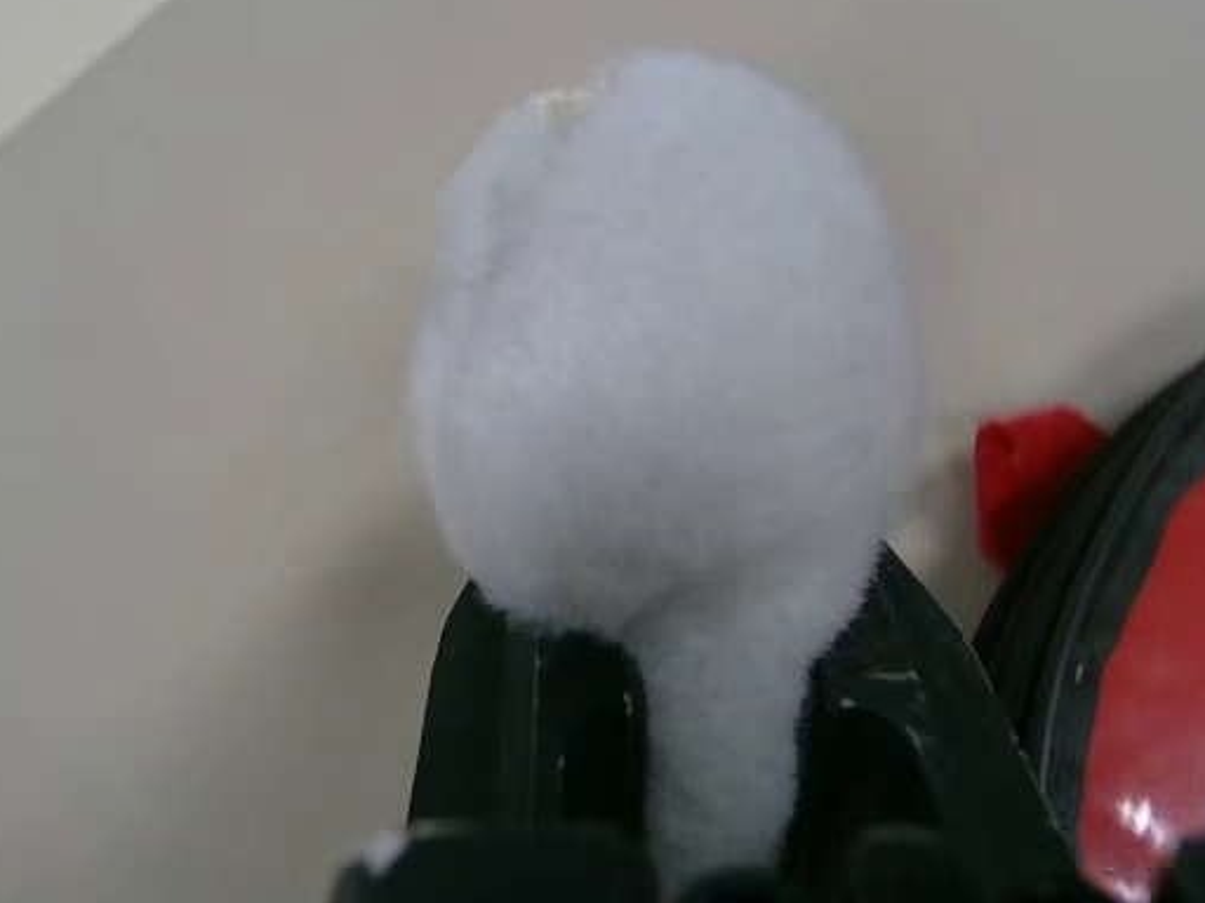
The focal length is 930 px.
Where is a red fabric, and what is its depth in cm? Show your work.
Pixel: (1027, 455)
Opposite edges: (976, 444), (1056, 501)
Size in pixels = sqrt((1056 - 976)^2 + (501 - 444)^2) = 98 px
Real size ≈ 1.4 cm
Depth = focal length * real size / size in pixels = 930 * 1.4 / 98 = 13.3 cm
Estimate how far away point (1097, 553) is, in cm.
12.4
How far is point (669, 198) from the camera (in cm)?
6.3
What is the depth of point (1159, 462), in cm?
12.9
